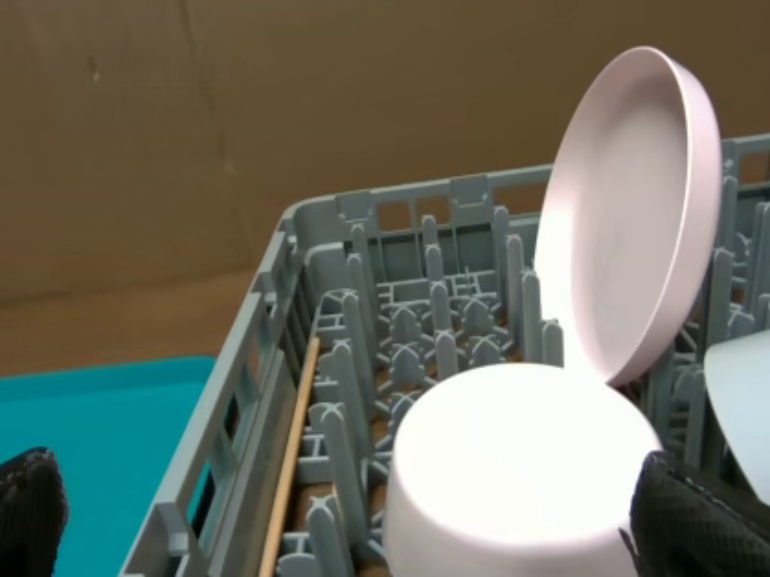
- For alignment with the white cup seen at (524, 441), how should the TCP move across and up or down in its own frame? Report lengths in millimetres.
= right: 66, down: 81
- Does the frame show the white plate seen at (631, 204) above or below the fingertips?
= above
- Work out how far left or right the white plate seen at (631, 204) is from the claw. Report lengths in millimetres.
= right: 157
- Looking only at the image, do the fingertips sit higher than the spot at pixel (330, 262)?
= no
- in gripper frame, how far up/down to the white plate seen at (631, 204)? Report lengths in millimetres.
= down: 36
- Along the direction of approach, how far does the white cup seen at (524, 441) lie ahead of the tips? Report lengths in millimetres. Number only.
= 102
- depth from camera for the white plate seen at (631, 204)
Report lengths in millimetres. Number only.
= 330
